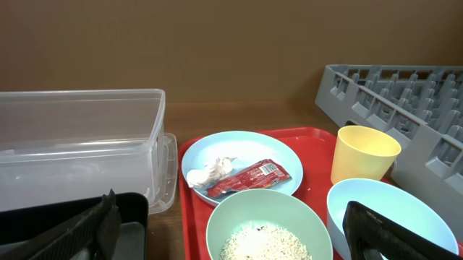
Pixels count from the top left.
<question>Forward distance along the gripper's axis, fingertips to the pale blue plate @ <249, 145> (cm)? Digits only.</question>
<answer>30.4</answer>
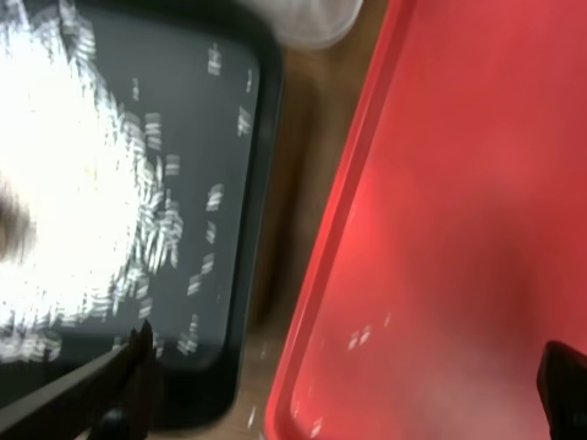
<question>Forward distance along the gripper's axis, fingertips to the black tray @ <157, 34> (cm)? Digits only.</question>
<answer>11.5</answer>
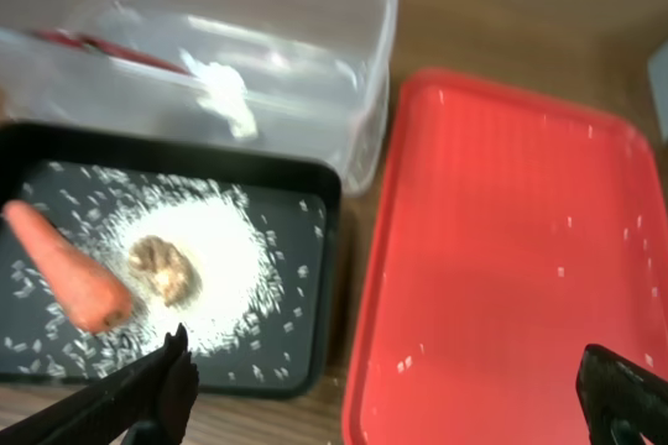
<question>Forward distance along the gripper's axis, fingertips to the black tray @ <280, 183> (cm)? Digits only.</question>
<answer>25.7</answer>
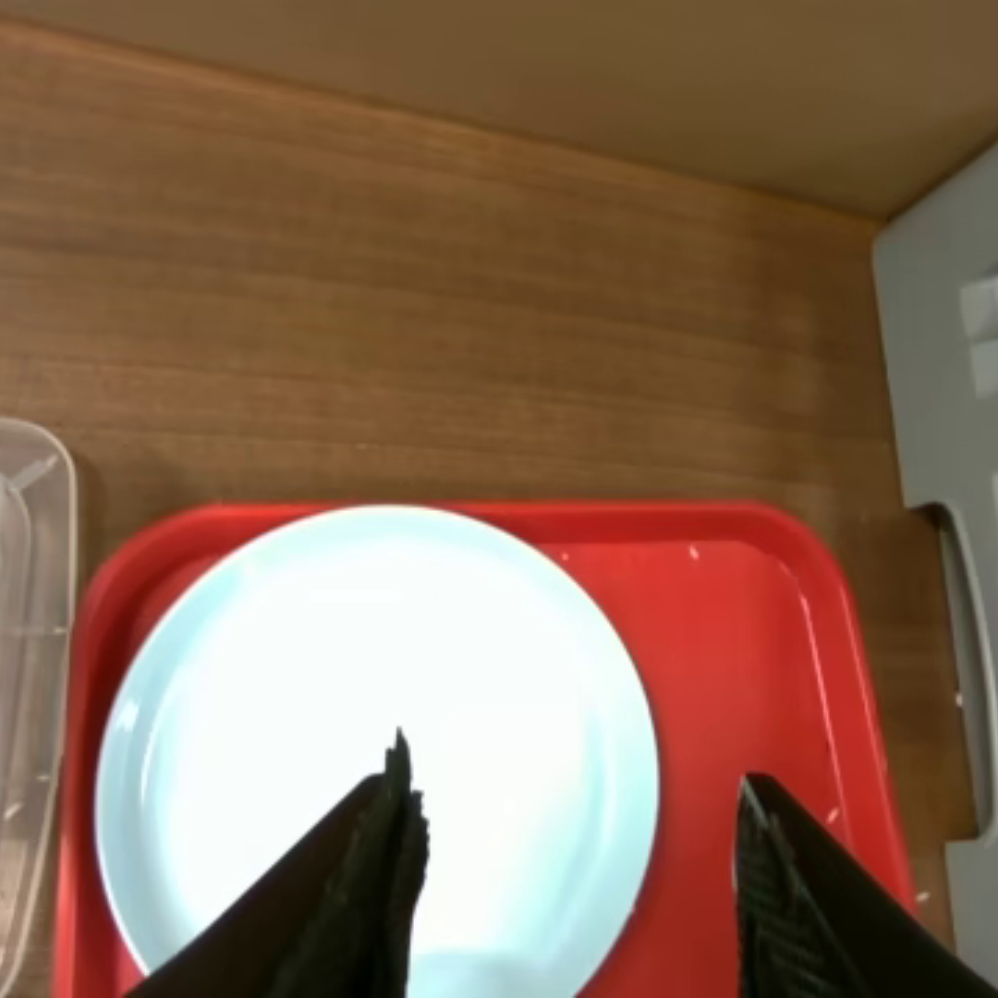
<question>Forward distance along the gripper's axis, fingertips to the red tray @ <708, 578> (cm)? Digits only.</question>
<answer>26.0</answer>
